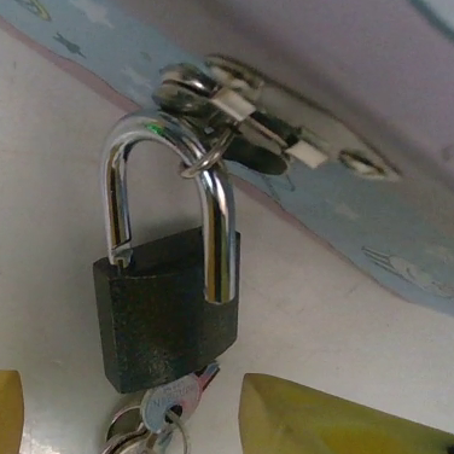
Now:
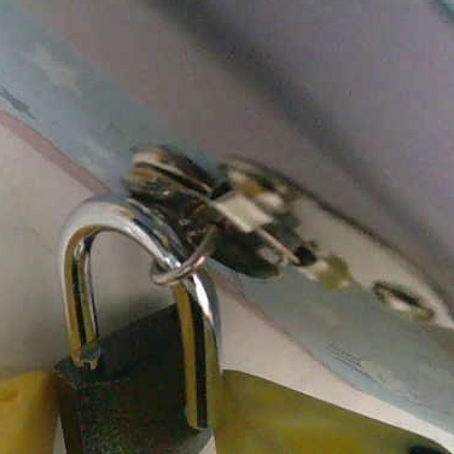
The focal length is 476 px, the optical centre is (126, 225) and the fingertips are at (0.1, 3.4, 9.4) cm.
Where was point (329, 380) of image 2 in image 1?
[376, 293]
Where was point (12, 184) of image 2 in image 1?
[74, 120]
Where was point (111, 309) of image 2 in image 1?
[158, 227]
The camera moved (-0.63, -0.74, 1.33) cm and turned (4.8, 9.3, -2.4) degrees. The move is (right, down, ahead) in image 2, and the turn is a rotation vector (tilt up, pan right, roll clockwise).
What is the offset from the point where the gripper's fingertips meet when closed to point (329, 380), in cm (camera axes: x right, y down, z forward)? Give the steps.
Match in image 1: (376, 293)
Lens distortion: small
Corrected for the turn = (376, 293) rotated by (-4.8, -9.3, 2.4) degrees = (284, 337)
Disparity in x = 284 - 329 = -45 px
Pixels from centre = 284 - 126 = 158 px
Depth = (focal length × move right - pixels from centre × move ahead) / disparity = (476 × (-0.63) - 158 × 1.33) / (-45) = (-299.88 - 210.14) / (-45) = -510.02 / (-45) = 11.3 cm
Right of the camera = (x - centre x) × depth / focal length = (329 - 126) × 11.3 / 476 = 4.8 cm
Down from the camera = (y - centre y) × depth / focal length = (380 - 225) × 11.3 / 476 = 3.7 cm
From the fingertips = (right, down, depth) - fingertips = (4.8, 3.7, 11.3) - (0.1, 3.4, 9.4) = (4.7, 0.3, 1.9) cm
Would the fingertips close on that exact spot? no
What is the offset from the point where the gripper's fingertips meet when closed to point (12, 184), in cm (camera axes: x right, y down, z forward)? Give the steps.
Match in image 1: (74, 120)
Lens distortion: small
Corrected for the turn = (74, 120) rotated by (-4.8, -9.3, 2.4) degrees = (-1, 155)
Disparity in y = 155 - 184 = -29 px
Pixels from centre = 155 - 225 = -70 px
Depth = (focal length × move down - pixels from centre × move ahead) / disparity = (476 × (-0.74) - (-70) × 1.33) / (-29) = (-352.24 - (-93.1)) / (-29) = -259.14 / (-29) = 8.9 cm
Right of the camera = (x - centre x) × depth / focal length = (12 - 126) × 8.9 / 476 = -2.1 cm
Down from the camera = (y - centre y) × depth / focal length = (184 - 225) × 8.9 / 476 = -0.8 cm
From the fingertips = (right, down, depth) - fingertips = (-2.1, -0.8, 8.9) - (0.1, 3.4, 9.4) = (-2.2, -4.2, -0.5) cm
Would the fingertips close on that exact spot? no
